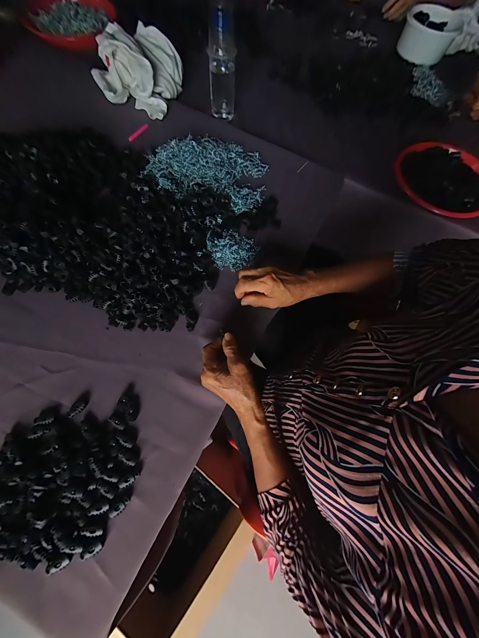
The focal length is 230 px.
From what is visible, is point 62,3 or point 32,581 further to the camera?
point 62,3

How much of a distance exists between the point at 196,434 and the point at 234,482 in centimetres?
39.4

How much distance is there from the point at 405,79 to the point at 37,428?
1.192 metres

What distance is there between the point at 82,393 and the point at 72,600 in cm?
24.3

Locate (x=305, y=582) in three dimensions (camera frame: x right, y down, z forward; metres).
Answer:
(0.068, 0.271, 0.238)

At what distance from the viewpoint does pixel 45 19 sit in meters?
0.690

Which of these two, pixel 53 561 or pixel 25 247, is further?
pixel 25 247

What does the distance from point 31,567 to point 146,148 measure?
0.737 meters

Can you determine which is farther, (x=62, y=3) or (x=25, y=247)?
(x=62, y=3)

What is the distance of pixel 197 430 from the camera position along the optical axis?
359mm

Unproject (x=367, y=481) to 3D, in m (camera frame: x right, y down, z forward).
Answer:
(0.100, 0.127, 0.181)

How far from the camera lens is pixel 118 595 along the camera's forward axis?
290 mm

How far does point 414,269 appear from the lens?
0.349 meters

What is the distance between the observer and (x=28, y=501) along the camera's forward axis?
30.7 cm

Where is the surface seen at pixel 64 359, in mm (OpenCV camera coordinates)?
(-283, 65, 376)

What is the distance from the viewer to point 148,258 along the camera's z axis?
404 mm

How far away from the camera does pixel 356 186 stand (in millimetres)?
566

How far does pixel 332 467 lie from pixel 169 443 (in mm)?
243

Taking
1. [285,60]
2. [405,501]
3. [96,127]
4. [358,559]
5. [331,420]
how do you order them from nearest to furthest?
[405,501] → [358,559] → [331,420] → [96,127] → [285,60]

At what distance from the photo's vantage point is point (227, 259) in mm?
447

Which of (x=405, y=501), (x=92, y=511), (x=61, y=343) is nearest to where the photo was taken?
(x=405, y=501)

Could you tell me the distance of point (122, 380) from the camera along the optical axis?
371mm

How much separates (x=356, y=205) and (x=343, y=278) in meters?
0.333
